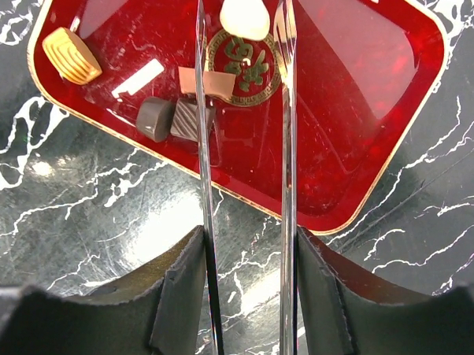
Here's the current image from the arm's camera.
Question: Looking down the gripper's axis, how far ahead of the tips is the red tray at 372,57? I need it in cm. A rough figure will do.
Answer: 13 cm

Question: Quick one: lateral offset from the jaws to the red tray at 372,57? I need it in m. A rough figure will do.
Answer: Right by 0.09 m

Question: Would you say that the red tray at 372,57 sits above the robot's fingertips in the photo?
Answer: Yes

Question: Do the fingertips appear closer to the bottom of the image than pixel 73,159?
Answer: Yes

